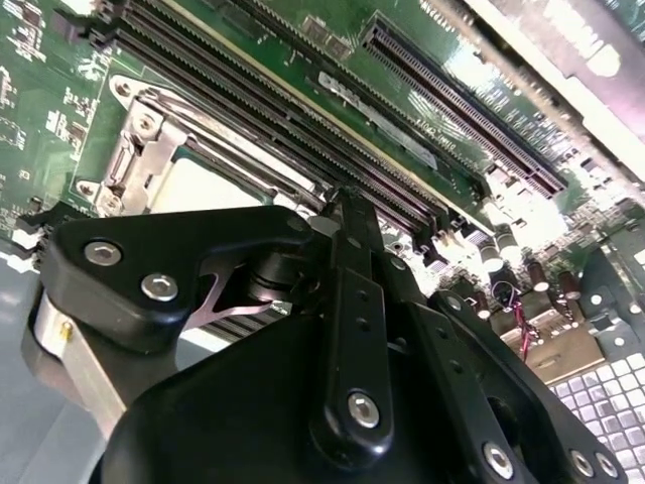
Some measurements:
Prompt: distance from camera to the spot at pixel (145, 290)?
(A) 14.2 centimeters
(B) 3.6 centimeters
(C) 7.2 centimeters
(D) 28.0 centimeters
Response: C

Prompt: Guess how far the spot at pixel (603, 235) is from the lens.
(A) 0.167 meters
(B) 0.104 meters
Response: A

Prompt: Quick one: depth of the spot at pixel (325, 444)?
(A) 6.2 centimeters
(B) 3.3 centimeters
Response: A

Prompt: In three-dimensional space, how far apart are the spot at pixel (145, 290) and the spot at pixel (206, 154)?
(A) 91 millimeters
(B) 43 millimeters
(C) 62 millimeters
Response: A

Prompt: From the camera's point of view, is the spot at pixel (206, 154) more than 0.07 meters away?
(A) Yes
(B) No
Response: A

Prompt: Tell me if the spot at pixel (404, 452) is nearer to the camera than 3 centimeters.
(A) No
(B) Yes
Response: A

